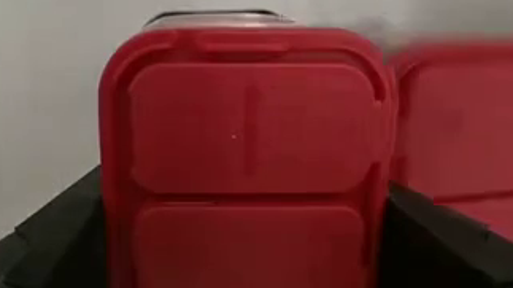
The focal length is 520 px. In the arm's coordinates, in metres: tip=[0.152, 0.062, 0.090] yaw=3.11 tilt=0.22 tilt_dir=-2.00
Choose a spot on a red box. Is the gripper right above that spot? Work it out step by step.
Red box: pixel (246, 215)
Going straight down, the gripper lands at: (235, 189)
Gap right in the picture ~ -0.004 m
Gap up in the picture ~ 0.005 m, after correcting for the viewing angle (in raw pixels, the point is below the landing spot)
Picture right, in the arm's axes = (cos(yaw), sin(yaw)) = (cos(3.11), sin(3.11)) = (-1.000, 0.032)
Picture up, in the arm's axes = (-sin(yaw), cos(yaw)) = (-0.032, -1.000)
Move = gap right * picture right + gap up * picture up = -0.004 * (-1.000, 0.032) + 0.005 * (-0.032, -1.000) = (0.004, -0.005) m
New position = tip + move = (0.152, 0.062) + (0.004, -0.005) = (0.156, 0.057) m
Length of the move = sqrt(0.004**2 + (-0.005)**2) = 0.006 m
Lined up (within 0.02 m)? 0.006 < 0.02, so yes
